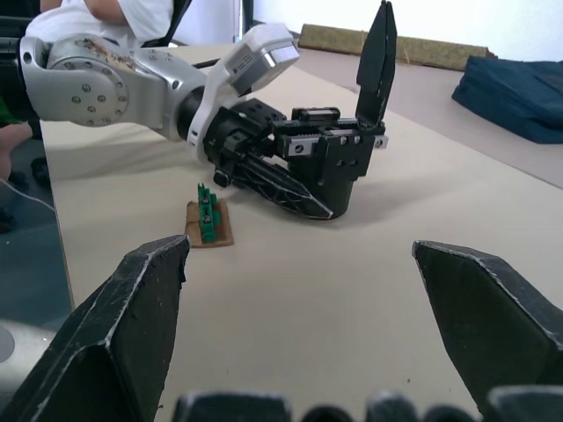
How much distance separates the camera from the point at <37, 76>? 0.231 m
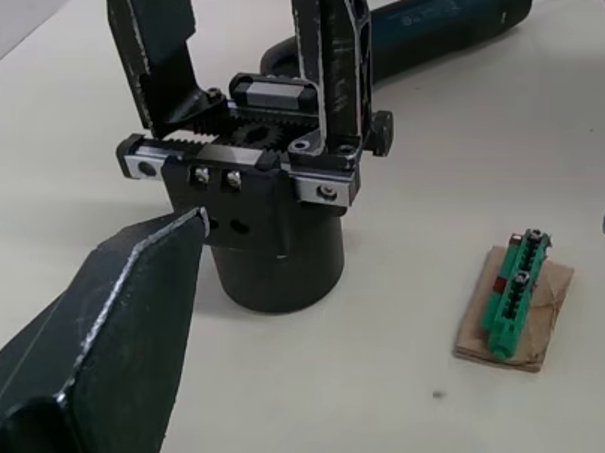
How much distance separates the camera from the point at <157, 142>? 0.182 m
